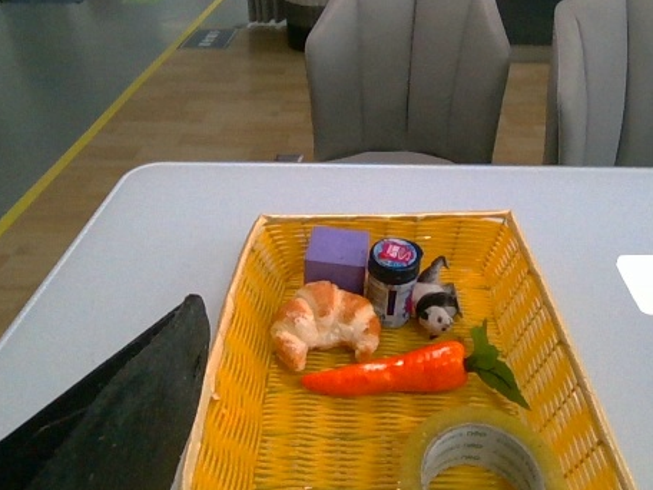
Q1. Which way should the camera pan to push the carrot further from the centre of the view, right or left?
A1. Left.

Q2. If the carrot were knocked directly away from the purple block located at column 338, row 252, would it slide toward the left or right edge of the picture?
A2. Right.

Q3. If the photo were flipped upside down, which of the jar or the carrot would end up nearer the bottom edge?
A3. The jar.

